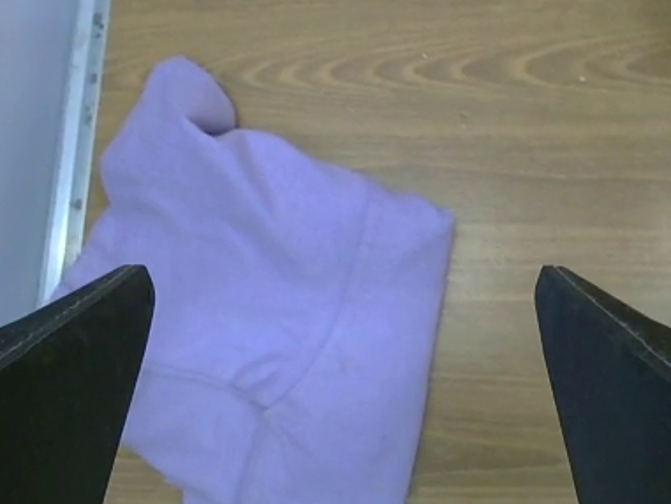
> What is the distance between the camera and the purple cloth at pixel <280, 346>? [centimeters] Reply in plain English.
About 35.4 cm from the camera.
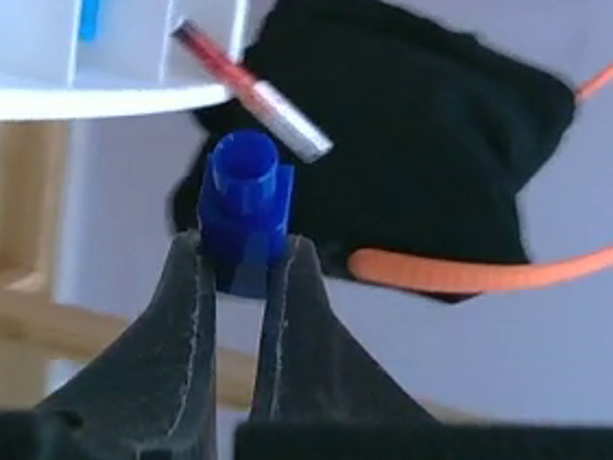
> What is the distance between the camera and the blue cap at pixel <249, 192>? [centimeters] Reply in plain English.
About 12.3 cm from the camera.
